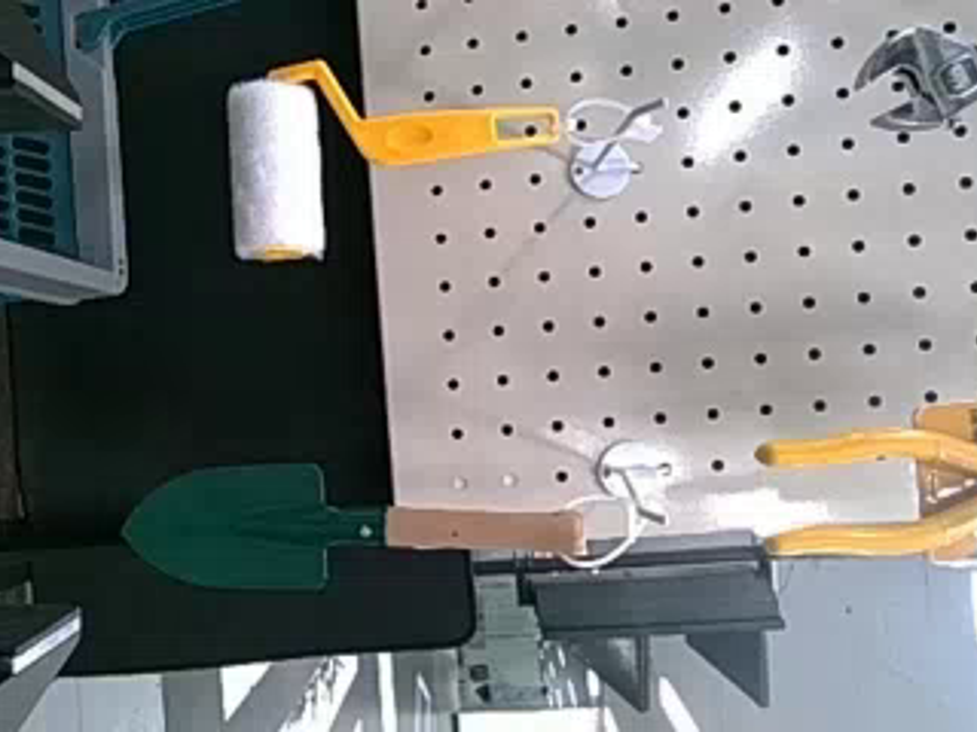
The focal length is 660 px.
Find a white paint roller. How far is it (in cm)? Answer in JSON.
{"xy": [276, 169], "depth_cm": 30.4}
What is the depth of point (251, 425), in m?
0.424
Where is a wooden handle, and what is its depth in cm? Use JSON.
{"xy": [425, 529], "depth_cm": 29.9}
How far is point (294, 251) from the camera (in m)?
0.313
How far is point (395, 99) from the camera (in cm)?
40.0
